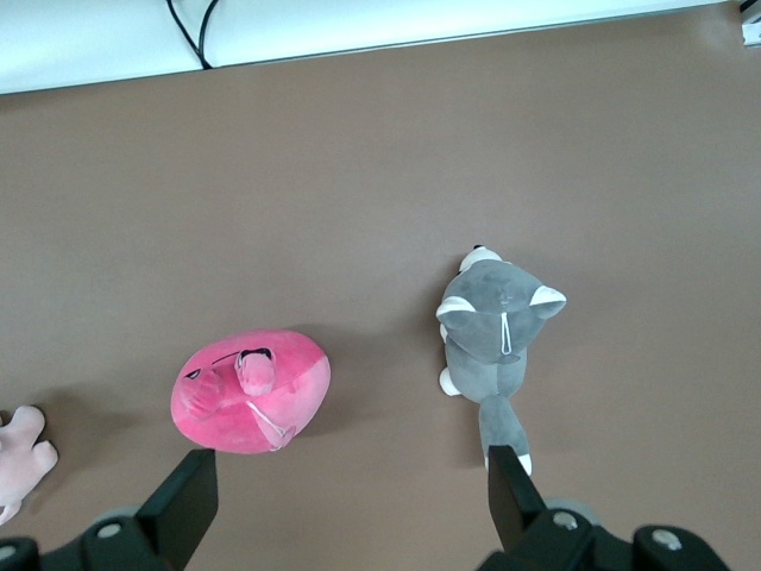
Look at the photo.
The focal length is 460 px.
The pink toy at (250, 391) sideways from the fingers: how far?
Roughly 11.9 cm to the left.
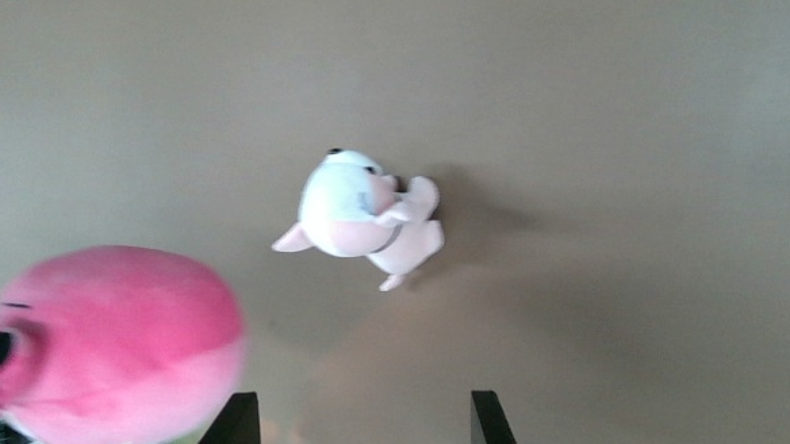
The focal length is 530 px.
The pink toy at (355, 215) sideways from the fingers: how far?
Roughly 2.9 cm to the left.
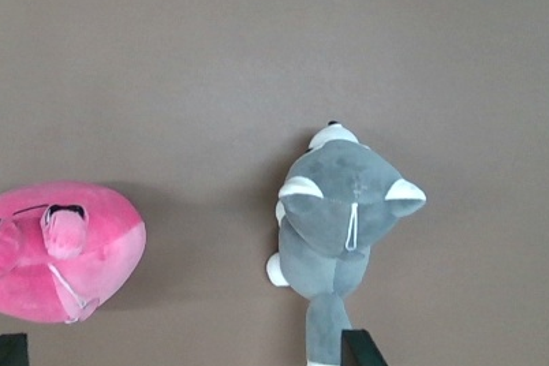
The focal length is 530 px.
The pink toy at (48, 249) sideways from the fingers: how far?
Roughly 13.4 cm to the left.
